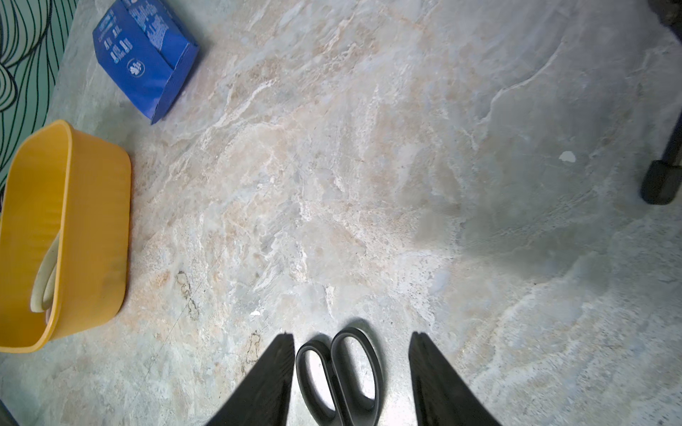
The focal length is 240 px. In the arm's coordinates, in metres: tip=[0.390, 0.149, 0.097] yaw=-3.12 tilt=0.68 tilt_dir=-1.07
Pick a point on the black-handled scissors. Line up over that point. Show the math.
Black-handled scissors: pixel (358, 410)
Where the gripper would land: (391, 297)
Error right in the image ≈ -0.027 m
Error up in the image ≈ -0.078 m
Image right, in the arm's axes = (cos(yaw), sin(yaw)) = (cos(-3.12), sin(-3.12)) = (-1.000, -0.022)
Image up, in the arm's axes = (-sin(yaw), cos(yaw)) = (0.022, -1.000)
Move = error right × image right + error up × image up = -0.027 × (-1.000, -0.022) + (-0.078) × (0.022, -1.000) = (0.025, 0.079) m
Target = tip + move = (0.390, 0.149) + (0.025, 0.079) = (0.415, 0.228) m
Length of the move = √(0.025² + 0.079²) = 0.083 m
Lined up before moving (within 0.02 m)? 0.083 ≥ 0.02, so no
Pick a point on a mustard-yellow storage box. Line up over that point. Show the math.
Mustard-yellow storage box: pixel (67, 190)
Where the gripper would land: (391, 297)
Error right in the image ≈ -0.334 m
Error up in the image ≈ 0.090 m
Image right, in the arm's axes = (cos(yaw), sin(yaw)) = (cos(-3.12), sin(-3.12)) = (-1.000, -0.022)
Image up, in the arm's axes = (-sin(yaw), cos(yaw)) = (0.022, -1.000)
Move = error right × image right + error up × image up = -0.334 × (-1.000, -0.022) + 0.090 × (0.022, -1.000) = (0.336, -0.083) m
Target = tip + move = (0.390, 0.149) + (0.336, -0.083) = (0.726, 0.066) m
Length of the move = √(0.336² + (-0.083)²) = 0.346 m
Lined up before moving (within 0.02 m)? 0.346 ≥ 0.02, so no
